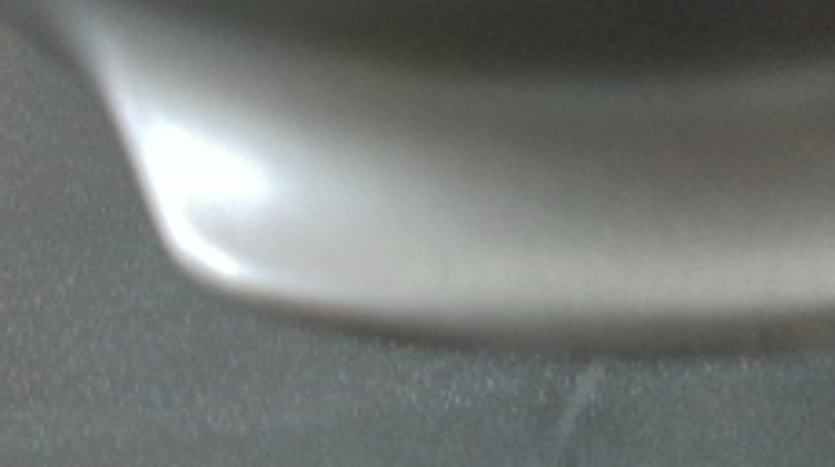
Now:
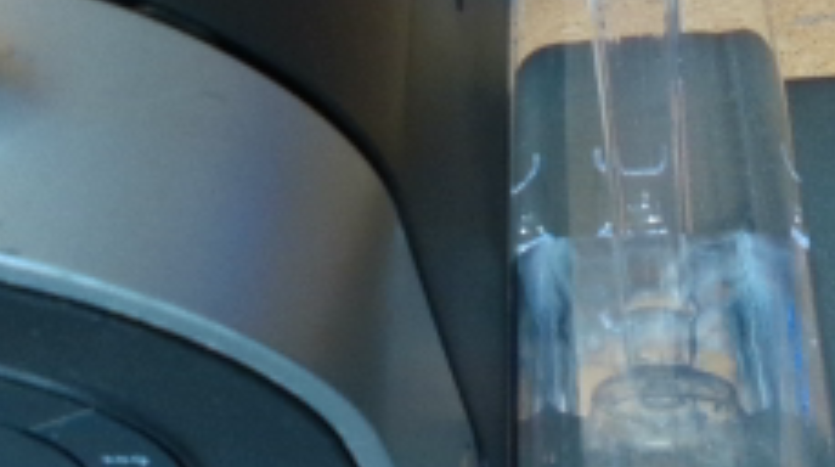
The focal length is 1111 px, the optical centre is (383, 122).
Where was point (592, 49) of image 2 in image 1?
out of view
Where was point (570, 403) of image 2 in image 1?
out of view
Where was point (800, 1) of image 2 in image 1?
out of view
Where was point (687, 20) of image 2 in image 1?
out of view
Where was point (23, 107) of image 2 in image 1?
out of view
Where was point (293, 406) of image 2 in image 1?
out of view
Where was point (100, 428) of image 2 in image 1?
out of view
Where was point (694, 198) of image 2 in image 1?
out of view
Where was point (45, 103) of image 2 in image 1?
out of view
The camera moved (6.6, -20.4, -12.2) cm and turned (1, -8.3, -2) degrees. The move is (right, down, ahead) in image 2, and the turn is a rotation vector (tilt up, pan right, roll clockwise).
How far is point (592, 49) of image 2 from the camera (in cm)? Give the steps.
In image 1: out of view, so can't triangulate
Estimated depth ≈ 33.3 cm
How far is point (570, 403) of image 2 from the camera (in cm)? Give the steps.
In image 1: out of view, so can't triangulate
Estimated depth ≈ 26.0 cm
